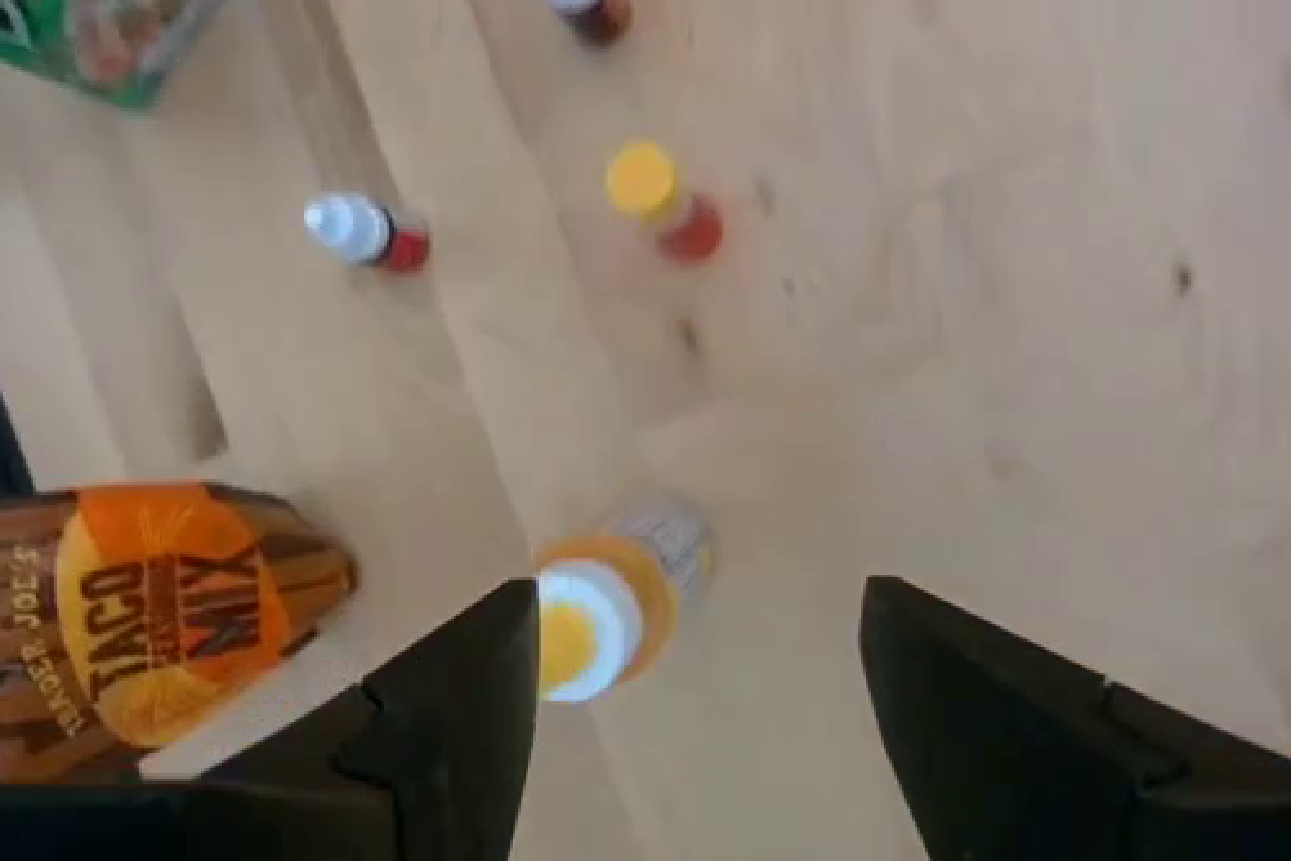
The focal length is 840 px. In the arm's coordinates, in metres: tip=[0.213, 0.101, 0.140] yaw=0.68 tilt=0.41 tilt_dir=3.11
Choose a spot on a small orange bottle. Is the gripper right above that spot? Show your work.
Small orange bottle: pixel (612, 614)
Where the gripper would land: (806, 488)
Gap right in the image: about -0.028 m
Gap up in the image: about -0.015 m
Image right, in the arm's axes = (cos(yaw), sin(yaw)) = (cos(0.68), sin(0.68)) = (0.778, 0.629)
Image up, in the arm's axes = (-sin(yaw), cos(yaw)) = (-0.629, 0.778)
Move = gap right * image right + gap up * image up = -0.028 * (0.778, 0.629) + (-0.015) * (-0.629, 0.778) = (-0.012, -0.029) m
Target = tip + move = (0.213, 0.101) + (-0.012, -0.029) = (0.201, 0.072) m
Distance to move = sqrt((-0.012)^2 + (-0.029)^2) = 0.031 m
Lined up (within 0.02 m)? 0.031 >= 0.02, so no
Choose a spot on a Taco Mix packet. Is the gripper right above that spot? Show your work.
Taco Mix packet: pixel (114, 619)
Where the gripper would land: (806, 488)
Gap right in the image: about -0.171 m
Gap up in the image: about -0.032 m
Image right, in the arm's axes = (cos(yaw), sin(yaw)) = (cos(0.68), sin(0.68)) = (0.778, 0.629)
Image up, in the arm's axes = (-sin(yaw), cos(yaw)) = (-0.629, 0.778)
Move = gap right * image right + gap up * image up = -0.171 * (0.778, 0.629) + (-0.032) * (-0.629, 0.778) = (-0.113, -0.132) m
Target = tip + move = (0.213, 0.101) + (-0.113, -0.132) = (0.100, -0.031) m
Distance to move = sqrt((-0.113)^2 + (-0.132)^2) = 0.174 m
Lined up (within 0.02 m)? 0.174 >= 0.02, so no
